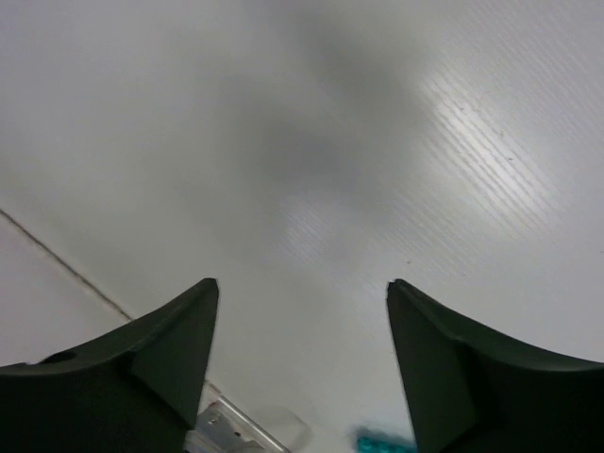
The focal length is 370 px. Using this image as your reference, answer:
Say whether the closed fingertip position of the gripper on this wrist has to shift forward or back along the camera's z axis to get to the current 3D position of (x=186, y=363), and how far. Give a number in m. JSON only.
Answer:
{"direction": "back", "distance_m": 0.040}

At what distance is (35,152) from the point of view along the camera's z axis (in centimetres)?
31.6

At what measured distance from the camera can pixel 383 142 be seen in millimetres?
254

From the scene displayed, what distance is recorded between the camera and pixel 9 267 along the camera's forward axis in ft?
1.20

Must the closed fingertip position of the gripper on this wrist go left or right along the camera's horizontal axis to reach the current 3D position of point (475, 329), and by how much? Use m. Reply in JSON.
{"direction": "right", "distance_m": 0.044}

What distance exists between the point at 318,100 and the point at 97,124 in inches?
7.10

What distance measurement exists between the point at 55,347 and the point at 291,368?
261 millimetres

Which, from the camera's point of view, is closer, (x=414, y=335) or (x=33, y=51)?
(x=414, y=335)

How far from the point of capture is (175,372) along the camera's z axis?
10.0 centimetres

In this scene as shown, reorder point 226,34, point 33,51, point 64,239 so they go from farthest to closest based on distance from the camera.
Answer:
point 64,239
point 33,51
point 226,34

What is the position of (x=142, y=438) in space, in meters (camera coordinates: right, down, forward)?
(-0.036, 0.045, 0.080)

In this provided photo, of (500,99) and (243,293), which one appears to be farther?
(243,293)

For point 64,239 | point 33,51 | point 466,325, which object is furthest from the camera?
point 64,239

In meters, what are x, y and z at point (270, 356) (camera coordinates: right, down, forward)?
(-0.036, 0.116, 0.343)

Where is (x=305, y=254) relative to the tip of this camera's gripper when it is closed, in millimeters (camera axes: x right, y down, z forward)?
(0, -3, 148)

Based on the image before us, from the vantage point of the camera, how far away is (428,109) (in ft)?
0.79

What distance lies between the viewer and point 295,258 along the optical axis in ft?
0.98

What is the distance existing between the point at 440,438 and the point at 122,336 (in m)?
0.08

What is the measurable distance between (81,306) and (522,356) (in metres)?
0.40

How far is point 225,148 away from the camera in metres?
0.28

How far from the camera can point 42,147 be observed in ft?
1.03

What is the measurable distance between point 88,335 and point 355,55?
0.36 metres

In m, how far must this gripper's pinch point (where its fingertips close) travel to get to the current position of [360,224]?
0.14

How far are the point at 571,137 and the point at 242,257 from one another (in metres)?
0.25

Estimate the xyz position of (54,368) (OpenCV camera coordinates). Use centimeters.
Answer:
(-4.4, 2.4, 6.3)

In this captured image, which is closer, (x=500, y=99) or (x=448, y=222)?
(x=500, y=99)

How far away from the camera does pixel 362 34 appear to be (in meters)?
0.23
